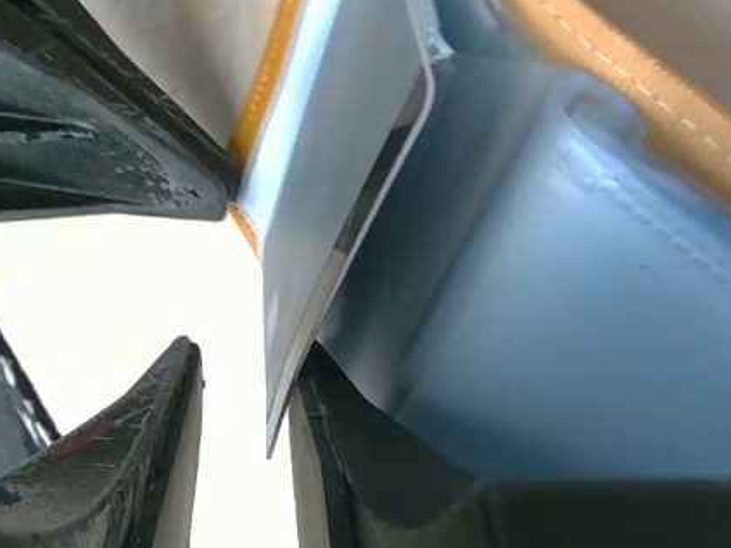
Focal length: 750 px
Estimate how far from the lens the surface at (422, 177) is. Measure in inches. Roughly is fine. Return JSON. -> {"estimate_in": 5}
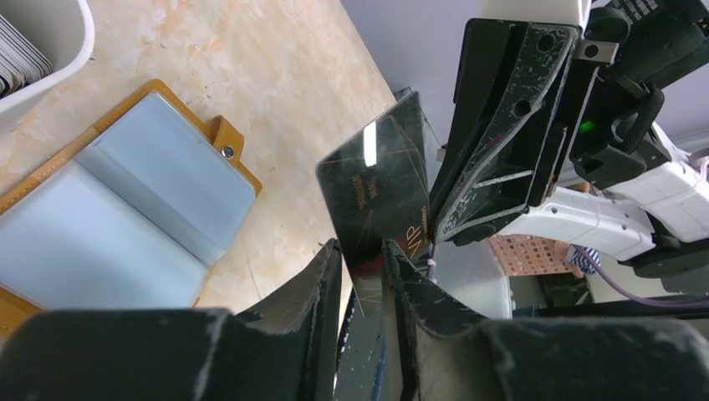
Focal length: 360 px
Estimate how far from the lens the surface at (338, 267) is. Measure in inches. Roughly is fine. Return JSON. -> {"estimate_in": 5}
